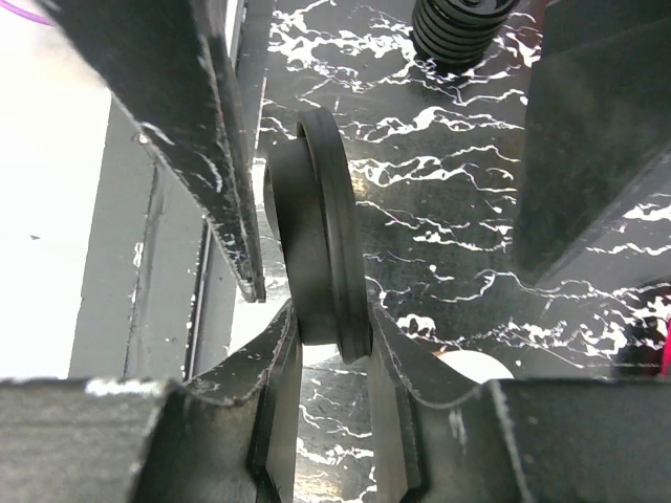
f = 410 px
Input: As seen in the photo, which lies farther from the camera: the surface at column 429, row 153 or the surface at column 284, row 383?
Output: the surface at column 429, row 153
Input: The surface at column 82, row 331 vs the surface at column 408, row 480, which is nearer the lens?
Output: the surface at column 408, row 480
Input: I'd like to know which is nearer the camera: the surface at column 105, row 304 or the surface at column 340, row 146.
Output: the surface at column 340, row 146
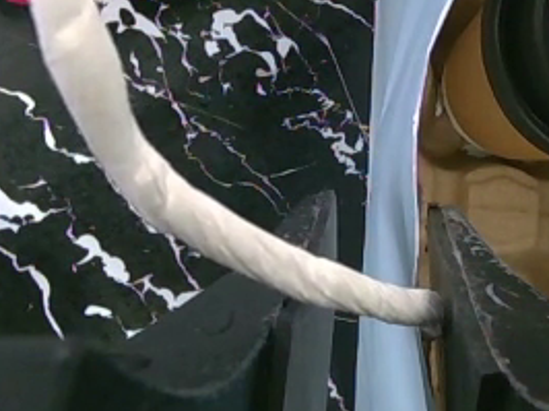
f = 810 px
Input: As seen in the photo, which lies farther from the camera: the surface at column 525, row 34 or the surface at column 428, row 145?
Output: the surface at column 428, row 145
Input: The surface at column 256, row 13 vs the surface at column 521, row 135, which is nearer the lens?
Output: the surface at column 521, row 135
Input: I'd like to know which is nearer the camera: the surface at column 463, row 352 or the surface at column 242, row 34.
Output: the surface at column 463, row 352
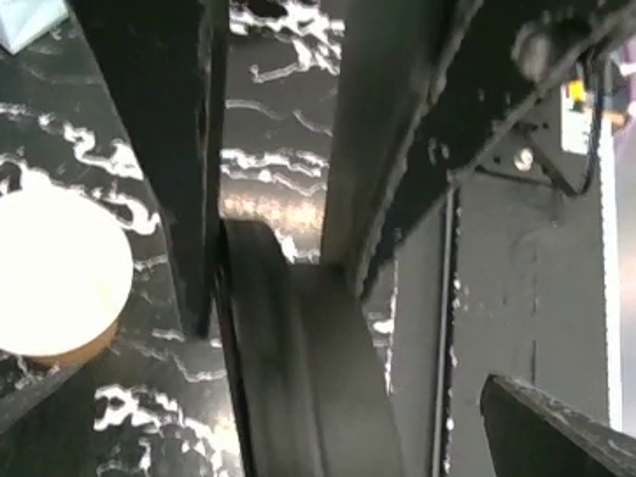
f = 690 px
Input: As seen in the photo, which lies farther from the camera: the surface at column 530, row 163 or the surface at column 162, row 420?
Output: the surface at column 530, row 163
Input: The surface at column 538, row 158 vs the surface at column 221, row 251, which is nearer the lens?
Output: the surface at column 221, row 251
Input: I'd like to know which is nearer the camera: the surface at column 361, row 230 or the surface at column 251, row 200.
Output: the surface at column 361, row 230
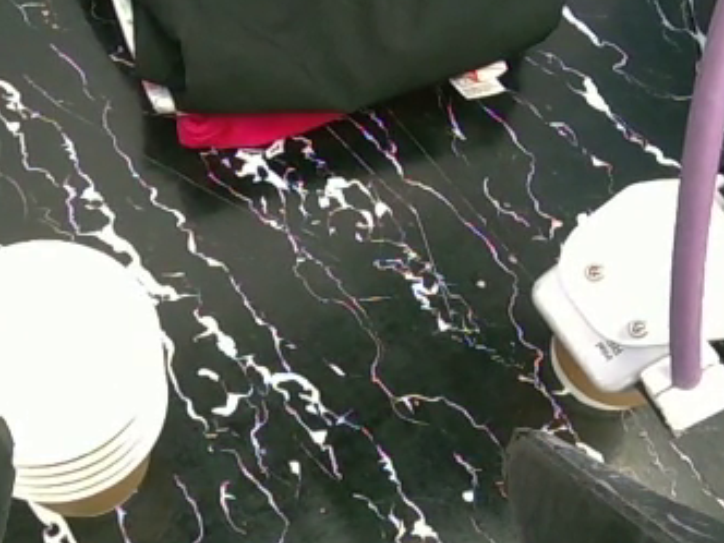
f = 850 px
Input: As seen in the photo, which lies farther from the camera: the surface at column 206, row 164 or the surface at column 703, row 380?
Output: the surface at column 206, row 164
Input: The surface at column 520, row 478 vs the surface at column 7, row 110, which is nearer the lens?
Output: the surface at column 520, row 478
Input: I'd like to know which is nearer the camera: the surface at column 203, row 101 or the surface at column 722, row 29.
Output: the surface at column 722, row 29
